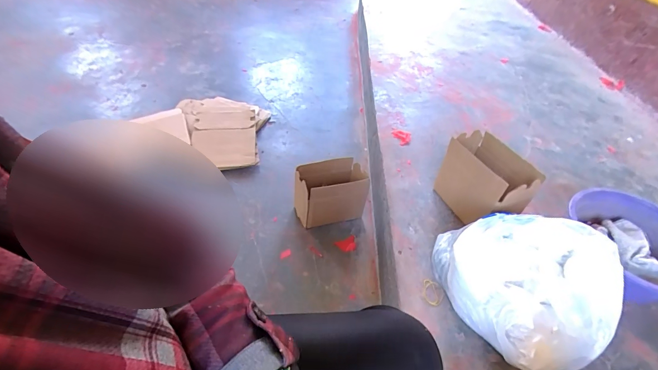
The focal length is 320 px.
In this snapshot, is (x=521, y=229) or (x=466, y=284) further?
(x=521, y=229)

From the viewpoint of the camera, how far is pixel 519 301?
1.771 ft

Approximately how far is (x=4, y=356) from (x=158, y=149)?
134.5 centimetres

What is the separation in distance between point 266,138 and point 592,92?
1452 mm

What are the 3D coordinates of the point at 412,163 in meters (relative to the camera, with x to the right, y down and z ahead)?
(0.260, -0.067, 0.976)

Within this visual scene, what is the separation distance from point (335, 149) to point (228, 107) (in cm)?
51.0

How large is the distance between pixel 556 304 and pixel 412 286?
0.871 ft

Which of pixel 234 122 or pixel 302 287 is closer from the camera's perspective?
pixel 302 287

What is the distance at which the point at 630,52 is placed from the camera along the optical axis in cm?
140.3

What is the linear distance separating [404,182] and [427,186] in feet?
0.222

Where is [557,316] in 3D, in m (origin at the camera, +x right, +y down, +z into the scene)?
(0.427, 0.244, 0.580)

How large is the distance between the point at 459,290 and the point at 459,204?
0.906 feet

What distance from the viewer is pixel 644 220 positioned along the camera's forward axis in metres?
0.770

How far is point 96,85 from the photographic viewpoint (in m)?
1.675

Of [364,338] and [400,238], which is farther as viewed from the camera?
[400,238]

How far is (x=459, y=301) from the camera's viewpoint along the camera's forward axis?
1.983 feet

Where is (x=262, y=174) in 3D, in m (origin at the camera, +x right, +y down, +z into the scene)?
(-0.253, -0.042, 1.212)

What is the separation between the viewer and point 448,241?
725 millimetres

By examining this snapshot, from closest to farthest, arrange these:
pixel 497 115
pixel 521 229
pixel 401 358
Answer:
pixel 401 358 < pixel 521 229 < pixel 497 115

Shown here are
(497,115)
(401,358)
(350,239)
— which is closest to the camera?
(401,358)

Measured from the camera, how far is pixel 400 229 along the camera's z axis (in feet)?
2.593

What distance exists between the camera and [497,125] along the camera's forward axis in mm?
1138

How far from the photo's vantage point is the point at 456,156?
2.587 ft
